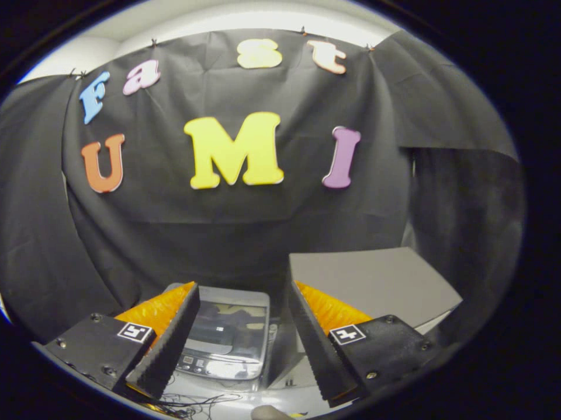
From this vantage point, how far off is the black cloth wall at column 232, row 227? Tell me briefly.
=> 74.9 centimetres or so.
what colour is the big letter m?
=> yellow
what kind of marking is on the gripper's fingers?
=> each one has a small black and white square marker on it.
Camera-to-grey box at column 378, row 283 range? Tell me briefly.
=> I'd estimate 31.7 centimetres.
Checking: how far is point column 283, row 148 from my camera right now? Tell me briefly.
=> Close to 67.4 centimetres.
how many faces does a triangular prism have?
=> a triangular prism has five faces.
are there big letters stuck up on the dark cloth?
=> yes, there are several colourful letters on the cloth.
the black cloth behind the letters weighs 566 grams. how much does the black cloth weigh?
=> 566 grams
